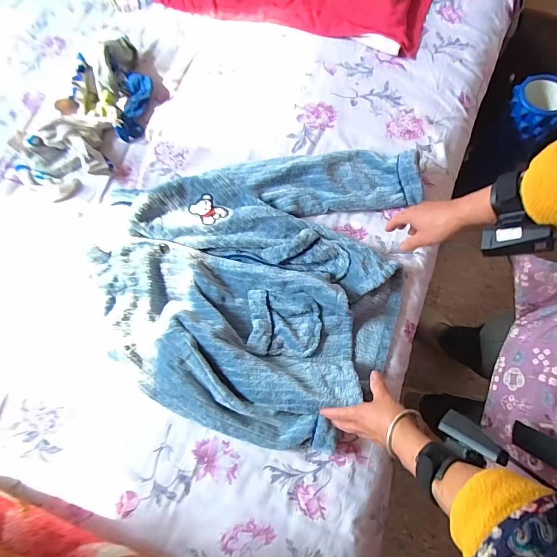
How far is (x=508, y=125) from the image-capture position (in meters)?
1.137

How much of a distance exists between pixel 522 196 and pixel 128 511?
28.30 inches

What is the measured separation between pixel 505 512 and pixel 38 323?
76.2 centimetres

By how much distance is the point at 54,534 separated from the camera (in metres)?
0.540

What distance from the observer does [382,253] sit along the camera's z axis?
2.337 ft

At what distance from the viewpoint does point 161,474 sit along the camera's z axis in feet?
2.007

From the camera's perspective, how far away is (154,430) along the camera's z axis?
24.96 inches

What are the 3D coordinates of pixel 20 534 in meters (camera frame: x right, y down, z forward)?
(-0.373, 0.371, 0.532)

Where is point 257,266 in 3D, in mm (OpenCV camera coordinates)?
(-39, -22, 678)

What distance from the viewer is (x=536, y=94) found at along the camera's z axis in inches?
36.41

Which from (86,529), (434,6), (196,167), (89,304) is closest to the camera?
(86,529)

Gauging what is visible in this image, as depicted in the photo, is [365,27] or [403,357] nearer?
[403,357]

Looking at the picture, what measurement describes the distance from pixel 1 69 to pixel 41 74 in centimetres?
9.9

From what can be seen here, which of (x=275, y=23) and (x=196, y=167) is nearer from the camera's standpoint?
(x=196, y=167)

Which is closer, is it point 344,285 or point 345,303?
point 345,303

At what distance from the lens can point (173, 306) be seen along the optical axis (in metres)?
0.691

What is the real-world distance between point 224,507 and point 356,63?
93.7 centimetres

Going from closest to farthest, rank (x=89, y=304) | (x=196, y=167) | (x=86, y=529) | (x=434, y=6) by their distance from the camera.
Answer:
(x=86, y=529) < (x=89, y=304) < (x=196, y=167) < (x=434, y=6)

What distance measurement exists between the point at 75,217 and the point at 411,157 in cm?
67.9

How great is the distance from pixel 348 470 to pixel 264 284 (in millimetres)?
343

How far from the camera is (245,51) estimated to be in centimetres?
85.6

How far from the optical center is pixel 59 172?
0.778 metres

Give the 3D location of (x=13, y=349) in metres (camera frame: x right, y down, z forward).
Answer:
(-0.497, 0.133, 0.688)
